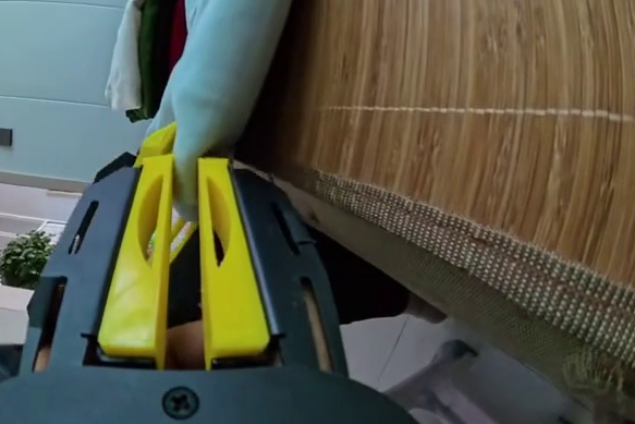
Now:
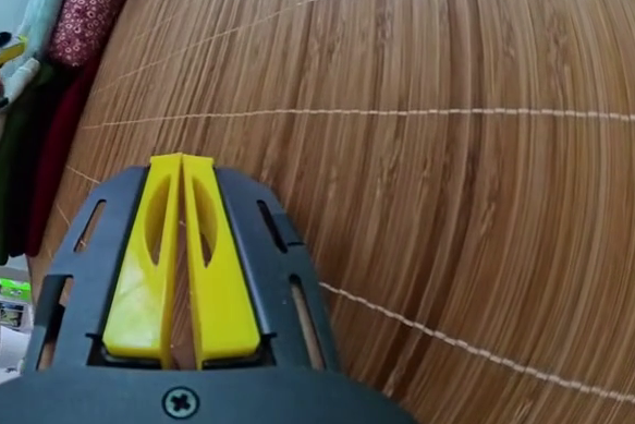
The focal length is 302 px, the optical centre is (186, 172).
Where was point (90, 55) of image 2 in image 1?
out of view
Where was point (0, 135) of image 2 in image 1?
[139, 21]
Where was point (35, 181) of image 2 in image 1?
[168, 53]
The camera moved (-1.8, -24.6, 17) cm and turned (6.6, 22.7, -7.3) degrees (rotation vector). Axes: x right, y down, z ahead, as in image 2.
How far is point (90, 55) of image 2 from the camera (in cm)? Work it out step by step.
Match in image 1: out of view, so can't triangulate
Depth by eye ≈ 53.0 cm
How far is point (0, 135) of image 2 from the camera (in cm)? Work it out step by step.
Match in image 1: (139, 21)
Lens distortion: too large to triangulate
Depth by eye ≈ 45.7 cm
